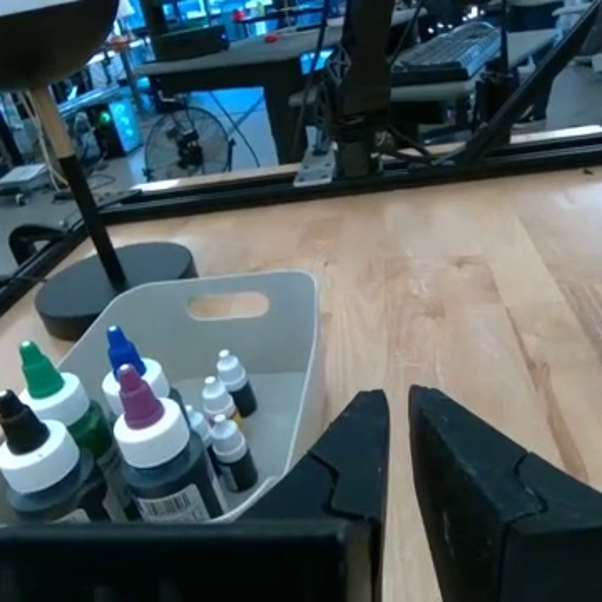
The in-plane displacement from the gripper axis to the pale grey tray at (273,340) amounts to 5.9 centimeters to the left and 9.5 centimeters down.
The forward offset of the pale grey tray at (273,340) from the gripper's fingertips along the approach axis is 25.2 centimeters.
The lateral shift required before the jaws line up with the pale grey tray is 5.9 centimeters to the left.
